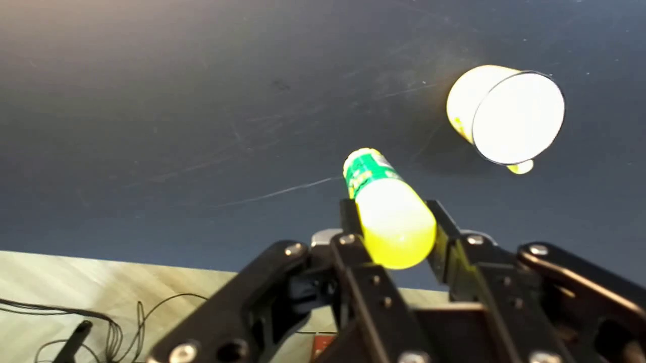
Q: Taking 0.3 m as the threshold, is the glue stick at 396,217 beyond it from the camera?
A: No
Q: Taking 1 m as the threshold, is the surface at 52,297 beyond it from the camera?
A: Yes
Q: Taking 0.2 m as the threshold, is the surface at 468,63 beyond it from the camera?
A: Yes
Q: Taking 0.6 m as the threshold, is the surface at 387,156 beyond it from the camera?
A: No
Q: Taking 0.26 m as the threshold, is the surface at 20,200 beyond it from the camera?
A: Yes
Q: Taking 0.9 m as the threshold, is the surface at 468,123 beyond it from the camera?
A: No
